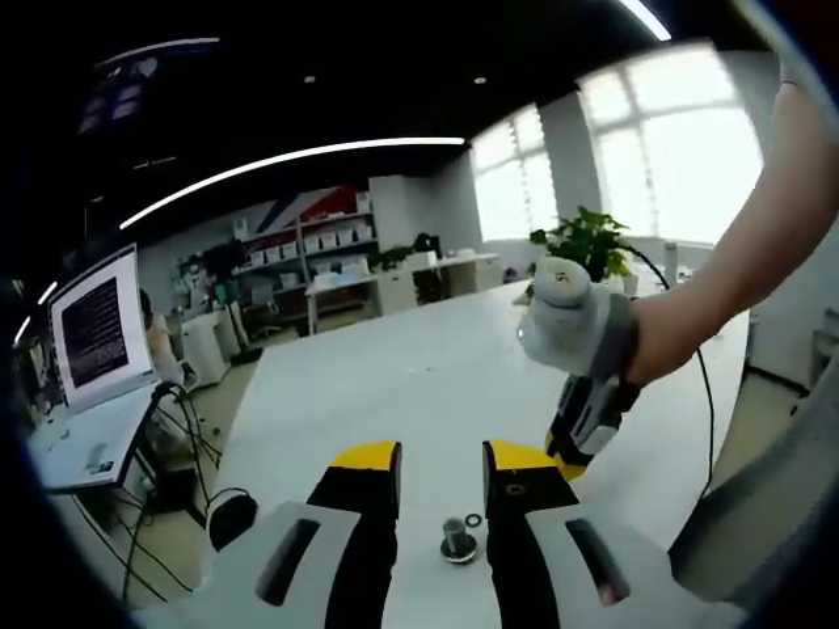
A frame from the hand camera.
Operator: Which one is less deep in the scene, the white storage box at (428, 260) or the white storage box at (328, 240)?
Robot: The white storage box at (428, 260)
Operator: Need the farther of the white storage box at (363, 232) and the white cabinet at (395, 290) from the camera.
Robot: The white storage box
